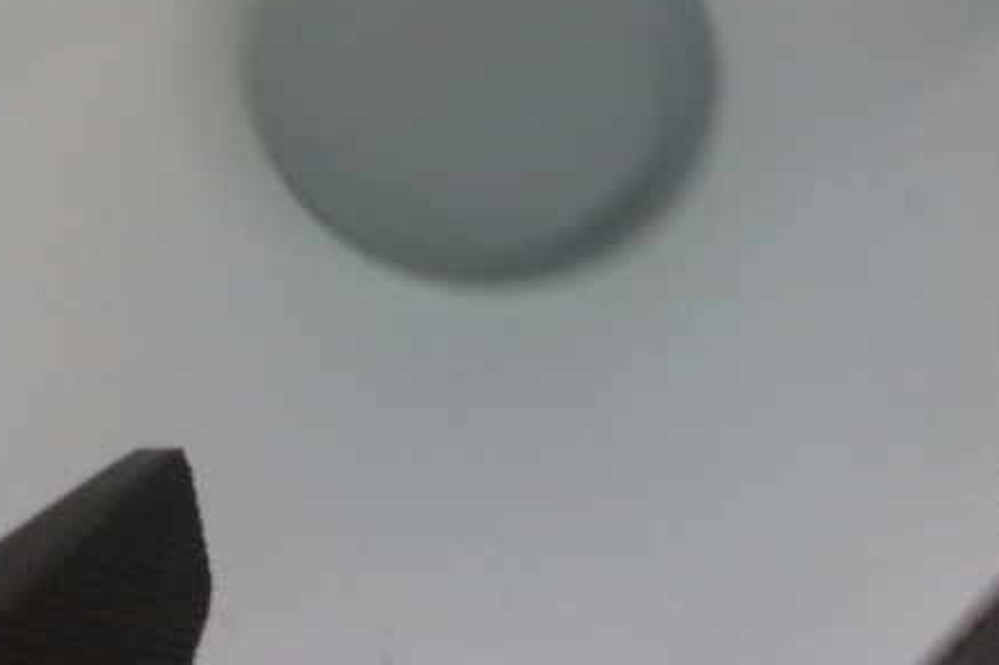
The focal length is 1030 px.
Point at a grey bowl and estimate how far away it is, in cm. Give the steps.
Position in the image: (478, 60)
Endpoints: (244, 39), (715, 91)
Size in pixels = √((715 − 244)² + (91 − 39)²) = 474 px
Actual size ≈ 18.8 cm
Distance = focal length × actual size / size in pixels = 1030 × 18.8 / 474 = 40.9 cm
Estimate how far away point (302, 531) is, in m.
0.367
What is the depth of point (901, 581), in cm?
40.6
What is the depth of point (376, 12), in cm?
40.9
